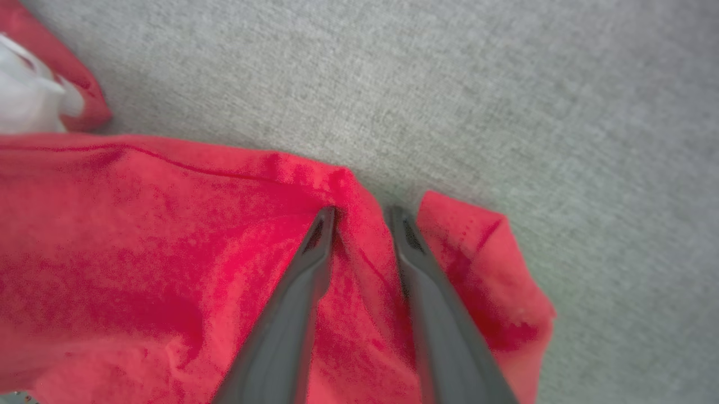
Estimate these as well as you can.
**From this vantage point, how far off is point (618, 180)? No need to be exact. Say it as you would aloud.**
Eighty-two millimetres.

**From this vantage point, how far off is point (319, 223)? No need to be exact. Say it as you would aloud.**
Ninety-seven millimetres.

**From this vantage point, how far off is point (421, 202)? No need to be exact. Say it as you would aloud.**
Ninety millimetres.

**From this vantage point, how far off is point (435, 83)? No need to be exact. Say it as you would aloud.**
Eighty-three millimetres.

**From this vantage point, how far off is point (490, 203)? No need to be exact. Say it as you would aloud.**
Eighty-eight millimetres.

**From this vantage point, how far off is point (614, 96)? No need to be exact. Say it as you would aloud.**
Seventy-eight millimetres.

